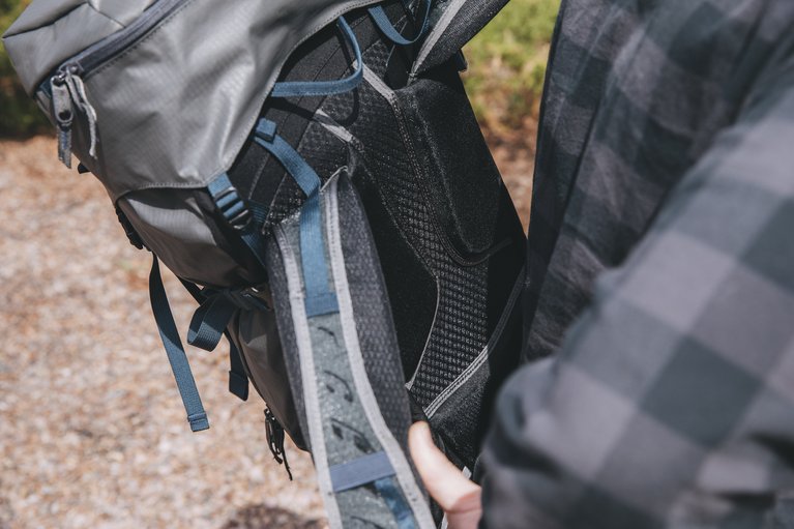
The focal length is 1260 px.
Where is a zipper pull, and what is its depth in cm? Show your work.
Position in the image: (82, 103)
Opposite edges: (69, 64), (95, 158)
Apparent size = sqrt((95 - 69)**2 + (158 - 64)**2) = 98 px
Actual size ~ 7.5 cm
Depth = focal length * actual size / apparent size = 1260 * 7.5 / 98 = 96.4 cm
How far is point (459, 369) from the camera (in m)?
1.17
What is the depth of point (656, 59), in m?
0.80
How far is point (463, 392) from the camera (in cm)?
117.3
